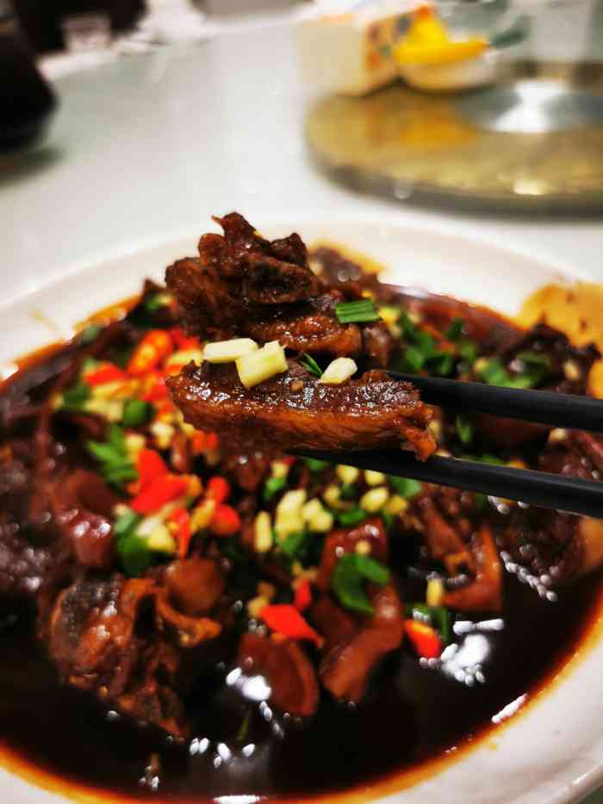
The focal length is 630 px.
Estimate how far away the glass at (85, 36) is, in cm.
100.0
